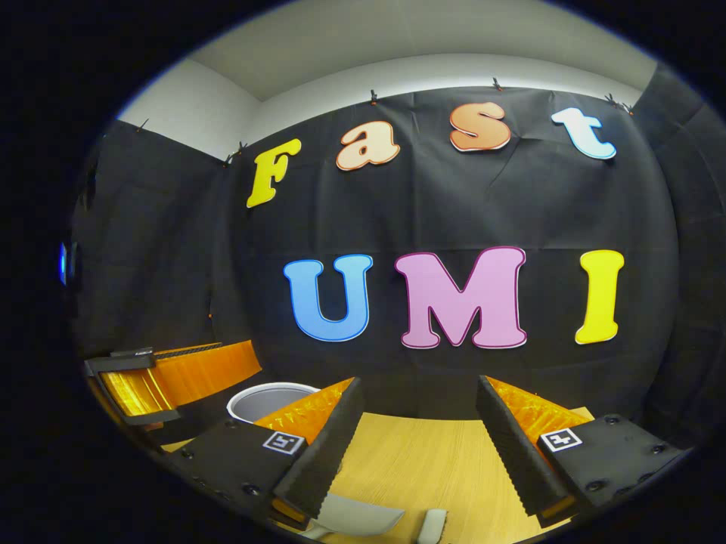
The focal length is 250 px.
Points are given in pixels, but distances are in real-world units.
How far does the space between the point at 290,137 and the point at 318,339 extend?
0.73 meters

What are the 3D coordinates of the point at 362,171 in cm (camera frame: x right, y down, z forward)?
(-1.2, -29.3, 58.0)

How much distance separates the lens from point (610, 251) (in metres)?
0.34

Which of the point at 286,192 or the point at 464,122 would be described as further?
the point at 286,192

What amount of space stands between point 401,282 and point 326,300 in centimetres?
21.9

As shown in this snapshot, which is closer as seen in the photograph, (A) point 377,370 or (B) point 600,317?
(B) point 600,317

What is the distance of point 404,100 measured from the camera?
0.50 metres

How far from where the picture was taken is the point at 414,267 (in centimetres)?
55.2

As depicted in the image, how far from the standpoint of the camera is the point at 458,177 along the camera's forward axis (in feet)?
1.60

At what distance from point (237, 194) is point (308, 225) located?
370 mm

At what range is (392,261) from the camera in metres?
0.58

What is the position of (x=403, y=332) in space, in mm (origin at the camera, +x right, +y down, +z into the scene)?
(99, 176, 590)

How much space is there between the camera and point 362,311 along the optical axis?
24.47 inches

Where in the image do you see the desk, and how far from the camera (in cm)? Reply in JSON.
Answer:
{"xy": [419, 460], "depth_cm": 42.1}

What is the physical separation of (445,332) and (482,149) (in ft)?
1.70

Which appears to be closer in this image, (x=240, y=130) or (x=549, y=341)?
(x=549, y=341)

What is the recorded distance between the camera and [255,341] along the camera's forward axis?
791 millimetres

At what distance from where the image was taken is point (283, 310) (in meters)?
0.72
